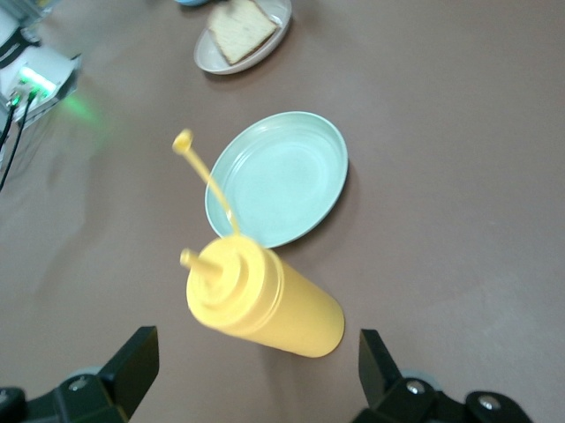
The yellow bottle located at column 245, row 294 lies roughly 5.0 centimeters from the fingertips.
